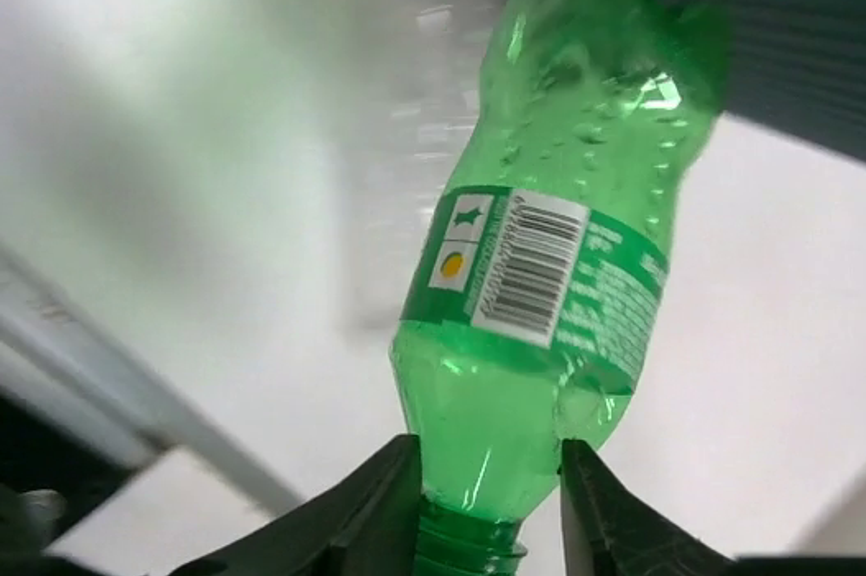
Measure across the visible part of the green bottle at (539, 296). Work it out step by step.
Physical size ≈ 5.6 cm
Edge pixels: (423, 259), (649, 332)
Size in the image = √((649 - 423)² + (332 - 259)²) = 237 px
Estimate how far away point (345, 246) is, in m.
0.321
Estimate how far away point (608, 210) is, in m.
0.147
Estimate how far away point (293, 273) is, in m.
0.313
